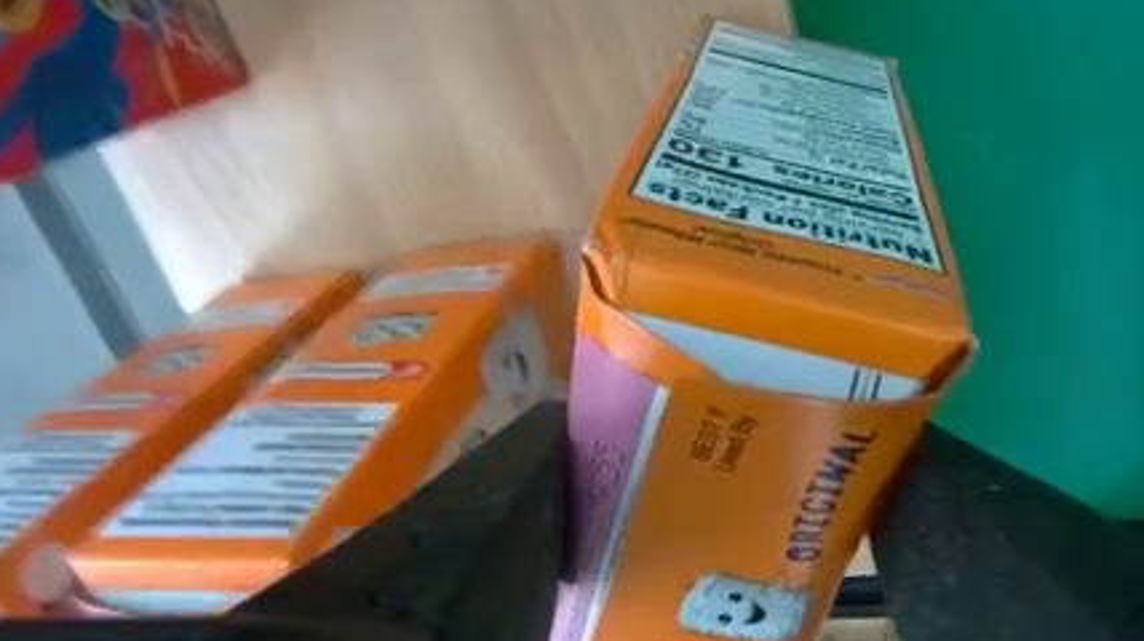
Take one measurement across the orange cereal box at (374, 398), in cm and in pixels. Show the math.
Actual size ≈ 12.0 cm
Edges: (88, 603), (560, 266)
Size in the image = √((560 - 88)² + (603 - 266)²) = 580 px
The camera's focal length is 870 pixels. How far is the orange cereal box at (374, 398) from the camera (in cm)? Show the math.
Distance from the camera = focal length × actual size / size in the image = 870 × 12.0 / 580 = 18.0 cm
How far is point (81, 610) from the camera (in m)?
0.151
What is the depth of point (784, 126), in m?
0.125
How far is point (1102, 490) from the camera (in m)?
0.268
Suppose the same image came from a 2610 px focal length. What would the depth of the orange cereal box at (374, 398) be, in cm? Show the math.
Distance from the camera = focal length × actual size / size in the image = 2610 × 12.0 / 580 = 54.0 cm
